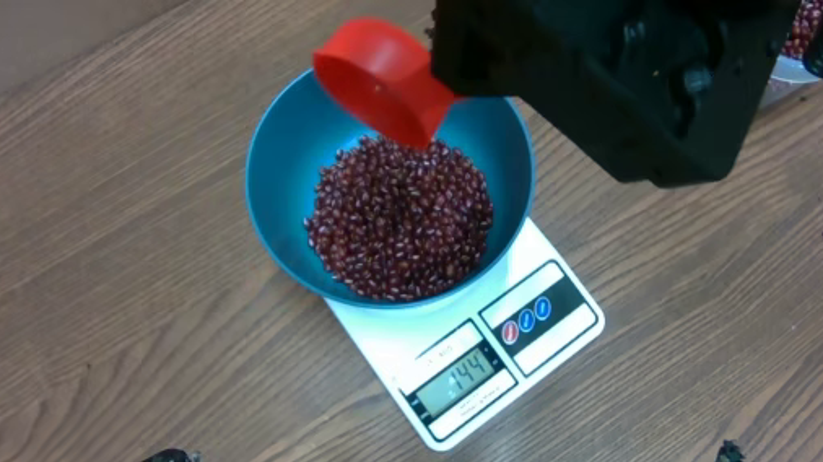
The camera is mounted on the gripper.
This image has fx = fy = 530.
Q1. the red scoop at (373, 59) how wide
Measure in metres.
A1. 0.058 m

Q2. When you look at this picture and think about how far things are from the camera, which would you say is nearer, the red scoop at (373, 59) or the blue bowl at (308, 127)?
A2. the red scoop

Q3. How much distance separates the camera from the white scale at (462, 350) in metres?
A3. 0.359 m

